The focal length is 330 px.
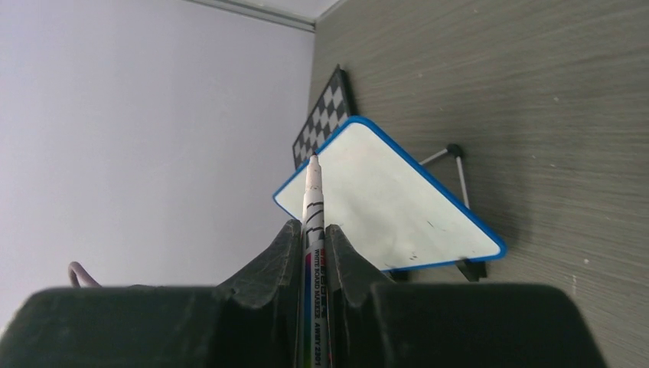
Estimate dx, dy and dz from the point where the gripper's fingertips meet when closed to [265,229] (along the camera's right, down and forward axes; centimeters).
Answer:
(-16.0, 10.5, 84.0)

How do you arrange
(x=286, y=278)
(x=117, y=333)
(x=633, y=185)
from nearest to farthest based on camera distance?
(x=117, y=333)
(x=286, y=278)
(x=633, y=185)

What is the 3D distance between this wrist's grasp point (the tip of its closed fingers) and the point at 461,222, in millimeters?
233

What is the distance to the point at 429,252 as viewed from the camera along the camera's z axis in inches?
16.04

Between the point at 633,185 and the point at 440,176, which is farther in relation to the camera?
the point at 440,176

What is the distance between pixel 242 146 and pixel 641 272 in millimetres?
838

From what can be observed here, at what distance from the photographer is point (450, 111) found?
1.444ft

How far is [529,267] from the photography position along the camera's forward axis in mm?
333

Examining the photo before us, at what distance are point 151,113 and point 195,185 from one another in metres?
0.21

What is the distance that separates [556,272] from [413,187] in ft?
0.51

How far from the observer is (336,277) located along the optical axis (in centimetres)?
8.5

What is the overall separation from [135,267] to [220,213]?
0.842 feet

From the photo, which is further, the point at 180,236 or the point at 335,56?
the point at 180,236

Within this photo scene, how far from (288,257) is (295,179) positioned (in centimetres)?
36.1

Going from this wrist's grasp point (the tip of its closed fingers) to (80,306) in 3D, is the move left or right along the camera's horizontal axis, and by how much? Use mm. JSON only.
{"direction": "left", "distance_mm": 21}

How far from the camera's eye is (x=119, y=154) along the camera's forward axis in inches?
32.21

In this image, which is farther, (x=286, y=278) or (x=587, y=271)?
(x=587, y=271)

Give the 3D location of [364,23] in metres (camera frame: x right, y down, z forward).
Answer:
(0.088, -0.329, 0.660)

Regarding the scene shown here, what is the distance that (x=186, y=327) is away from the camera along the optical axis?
3.2cm

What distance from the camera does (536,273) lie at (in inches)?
12.88

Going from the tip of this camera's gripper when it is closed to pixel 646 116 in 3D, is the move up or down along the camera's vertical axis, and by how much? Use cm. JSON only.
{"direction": "up", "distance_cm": 7.4}

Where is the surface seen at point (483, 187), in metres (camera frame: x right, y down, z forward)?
(0.191, -0.001, 0.388)

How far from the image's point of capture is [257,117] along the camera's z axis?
93.0 cm

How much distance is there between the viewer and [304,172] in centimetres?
43.2

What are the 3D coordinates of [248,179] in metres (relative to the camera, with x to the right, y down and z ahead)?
(-0.206, -0.026, 0.947)

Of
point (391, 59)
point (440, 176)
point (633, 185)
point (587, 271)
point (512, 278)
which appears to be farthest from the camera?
point (391, 59)

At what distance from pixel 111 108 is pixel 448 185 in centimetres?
79.2
